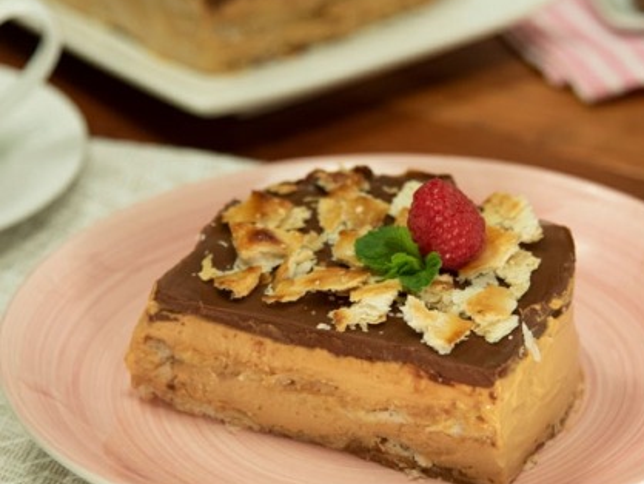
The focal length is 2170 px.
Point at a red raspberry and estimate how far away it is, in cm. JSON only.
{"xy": [446, 224], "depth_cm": 59.6}
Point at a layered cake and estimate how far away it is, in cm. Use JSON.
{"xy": [373, 324], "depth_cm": 58.5}
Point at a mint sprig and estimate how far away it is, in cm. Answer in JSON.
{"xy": [398, 258], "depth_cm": 59.7}
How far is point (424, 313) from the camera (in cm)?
58.2
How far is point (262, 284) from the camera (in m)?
0.608
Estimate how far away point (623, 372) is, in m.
0.626
